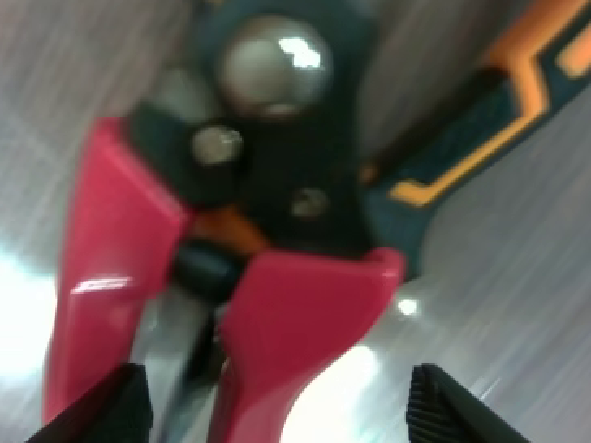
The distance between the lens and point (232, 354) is 83 mm.
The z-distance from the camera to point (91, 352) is 84 mm.
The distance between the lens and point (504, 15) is 103 mm.
